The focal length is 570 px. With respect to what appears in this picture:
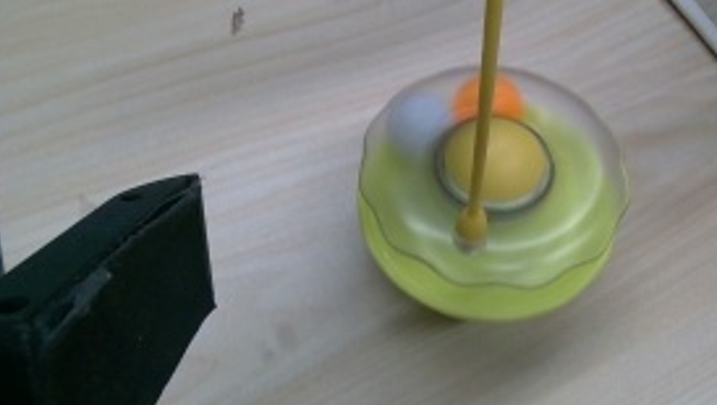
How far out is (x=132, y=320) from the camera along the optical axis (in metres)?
0.075

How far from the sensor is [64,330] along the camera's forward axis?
64 millimetres

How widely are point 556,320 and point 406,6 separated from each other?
6.41 inches

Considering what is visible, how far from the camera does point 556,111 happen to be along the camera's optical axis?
17.9 cm

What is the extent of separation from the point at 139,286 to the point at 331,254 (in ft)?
0.486

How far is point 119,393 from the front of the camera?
0.242 feet

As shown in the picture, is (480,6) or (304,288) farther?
(480,6)

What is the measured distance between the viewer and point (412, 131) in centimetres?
18.3

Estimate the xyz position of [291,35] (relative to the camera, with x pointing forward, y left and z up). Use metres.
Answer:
(0.268, 0.030, 0.079)

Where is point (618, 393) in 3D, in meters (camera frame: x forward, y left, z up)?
(0.198, -0.094, -0.069)

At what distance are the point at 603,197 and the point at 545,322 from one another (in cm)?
6.2

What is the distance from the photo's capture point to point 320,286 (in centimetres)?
21.9

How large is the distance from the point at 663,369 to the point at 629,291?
0.100ft

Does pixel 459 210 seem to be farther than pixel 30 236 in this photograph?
No

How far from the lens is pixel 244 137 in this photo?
24.6 centimetres

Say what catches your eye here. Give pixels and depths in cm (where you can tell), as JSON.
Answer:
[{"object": "thin yellow wand", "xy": [488, 35]}, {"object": "toy", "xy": [490, 197], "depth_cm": 16.6}]

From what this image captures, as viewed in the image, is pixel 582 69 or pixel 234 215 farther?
pixel 582 69

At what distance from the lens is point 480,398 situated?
0.200 m
